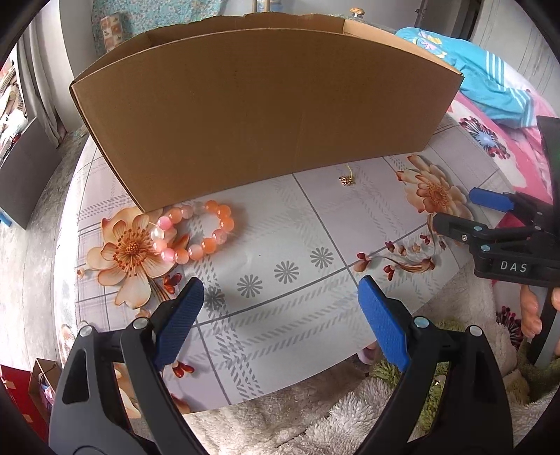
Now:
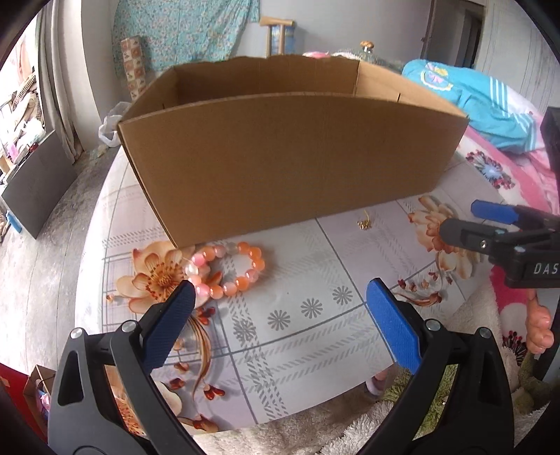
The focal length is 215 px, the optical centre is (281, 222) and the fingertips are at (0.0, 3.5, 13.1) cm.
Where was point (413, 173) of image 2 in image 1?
[402, 127]
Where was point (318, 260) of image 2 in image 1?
[294, 218]
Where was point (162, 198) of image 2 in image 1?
[122, 158]
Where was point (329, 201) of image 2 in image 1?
[308, 154]
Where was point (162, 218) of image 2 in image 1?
[124, 180]
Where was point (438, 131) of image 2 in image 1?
[429, 83]
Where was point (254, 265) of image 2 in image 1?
[222, 224]
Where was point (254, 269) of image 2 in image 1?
[221, 229]
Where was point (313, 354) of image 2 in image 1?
[288, 325]
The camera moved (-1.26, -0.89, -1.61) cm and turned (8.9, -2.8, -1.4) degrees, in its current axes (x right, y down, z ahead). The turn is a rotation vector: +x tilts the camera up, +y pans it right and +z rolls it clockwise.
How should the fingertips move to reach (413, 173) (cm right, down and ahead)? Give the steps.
Same point in image 1: (402, 127)
Lens distortion: too large to triangulate
Estimated depth ≈ 18.2 cm
Right of the camera ≈ 13.2 cm
Down from the camera ≈ -5.0 cm
Offset = (right, down, depth) - fingertips = (13.2, -5.0, 18.2) - (0.0, 3.5, 13.1) = (13.2, -8.5, 5.1) cm
Between the fingers? no
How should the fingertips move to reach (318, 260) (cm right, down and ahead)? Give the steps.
Same point in image 1: (294, 218)
Lens distortion: small
With the camera's turn undone = (294, 218) rotated by (-8.9, 2.8, 1.4) degrees = (304, 252)
Disparity in x = 304 - 318 = -14 px
Pixels from centre = 304 - 281 = 23 px
Depth = (focal length · move right - pixels from centre · move ahead) / disparity = (215 · (-1.26) - 23 · (-1.61)) / (-14) = (-270.9 - (-37.03)) / (-14) = -233.87 / (-14) = 16.7 cm
Right of the camera = (x - centre x) · depth / focal length = (318 - 281) · 16.7 / 215 = 2.9 cm
Down from the camera = (y - centre y) · depth / focal length = (260 - 222) · 16.7 / 215 = 3.0 cm
Offset = (right, down, depth) - fingertips = (2.9, 3.0, 16.7) - (0.0, 3.5, 13.1) = (2.9, -0.5, 3.6) cm
Between the fingers? no
